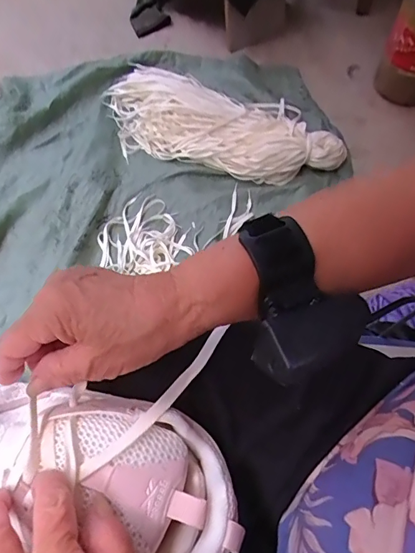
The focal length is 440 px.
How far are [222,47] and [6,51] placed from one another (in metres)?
0.550

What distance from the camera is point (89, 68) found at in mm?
1067

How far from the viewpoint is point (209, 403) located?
32.8 centimetres

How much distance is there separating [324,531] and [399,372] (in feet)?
0.514

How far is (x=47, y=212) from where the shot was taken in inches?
35.70

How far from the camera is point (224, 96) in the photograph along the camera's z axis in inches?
41.77

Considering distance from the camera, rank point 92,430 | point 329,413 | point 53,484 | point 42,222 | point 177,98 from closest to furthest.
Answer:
point 53,484
point 92,430
point 329,413
point 42,222
point 177,98

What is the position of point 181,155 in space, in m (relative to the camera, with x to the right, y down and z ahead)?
(-0.058, -0.271, 0.987)

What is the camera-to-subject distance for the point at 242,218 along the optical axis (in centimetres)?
93.6

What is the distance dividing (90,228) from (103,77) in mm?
424

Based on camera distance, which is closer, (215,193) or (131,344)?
(131,344)

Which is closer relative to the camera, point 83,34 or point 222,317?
point 222,317

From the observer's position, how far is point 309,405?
32.7 centimetres

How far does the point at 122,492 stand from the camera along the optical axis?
0.861 feet

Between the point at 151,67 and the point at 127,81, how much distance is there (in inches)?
3.35

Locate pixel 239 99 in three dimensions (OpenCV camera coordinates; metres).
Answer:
(0.079, -0.435, 1.087)

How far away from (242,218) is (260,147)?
0.162m

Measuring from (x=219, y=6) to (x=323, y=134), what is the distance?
1.435 feet

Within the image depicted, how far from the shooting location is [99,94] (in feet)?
3.444

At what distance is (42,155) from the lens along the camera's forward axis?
98.4 centimetres

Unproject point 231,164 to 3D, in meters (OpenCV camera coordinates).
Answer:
(0.052, -0.244, 0.957)

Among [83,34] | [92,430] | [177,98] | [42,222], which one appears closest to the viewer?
[92,430]
